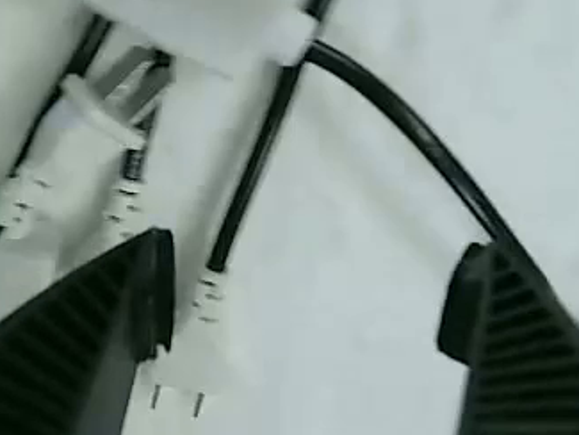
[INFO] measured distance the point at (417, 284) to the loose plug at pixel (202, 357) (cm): 6.3
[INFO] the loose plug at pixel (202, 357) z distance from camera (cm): 22.7
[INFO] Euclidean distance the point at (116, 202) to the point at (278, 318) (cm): 5.7
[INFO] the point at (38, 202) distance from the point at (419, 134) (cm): 9.9
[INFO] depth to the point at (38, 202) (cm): 20.5
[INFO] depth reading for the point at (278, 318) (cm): 22.9
